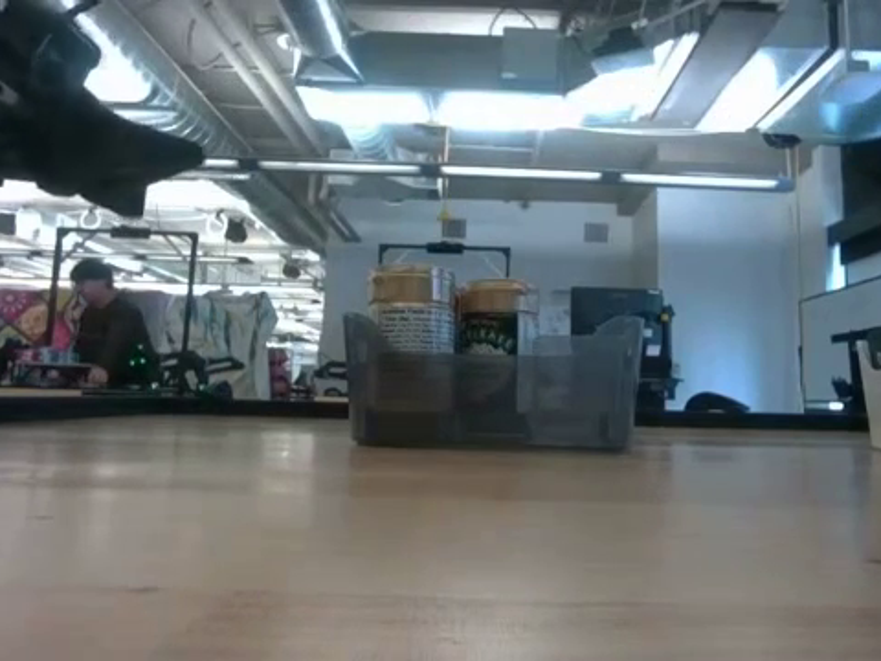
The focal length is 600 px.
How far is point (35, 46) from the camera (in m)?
0.367
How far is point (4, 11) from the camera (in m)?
0.366
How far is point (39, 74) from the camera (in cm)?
38.0
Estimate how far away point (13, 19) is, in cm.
36.6
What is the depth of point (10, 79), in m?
0.359
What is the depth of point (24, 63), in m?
0.366
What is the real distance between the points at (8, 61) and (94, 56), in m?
0.060
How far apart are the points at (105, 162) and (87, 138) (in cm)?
2.2
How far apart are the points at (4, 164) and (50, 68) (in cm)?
7.4
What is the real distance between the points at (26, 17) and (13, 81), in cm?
4.3
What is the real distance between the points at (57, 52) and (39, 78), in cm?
2.1
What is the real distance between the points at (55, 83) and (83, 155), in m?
0.074
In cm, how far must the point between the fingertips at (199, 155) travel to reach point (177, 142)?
1.5
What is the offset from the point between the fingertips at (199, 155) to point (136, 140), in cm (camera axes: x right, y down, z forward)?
-3.1, -0.4, -1.8
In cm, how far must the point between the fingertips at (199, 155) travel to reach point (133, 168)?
4.0
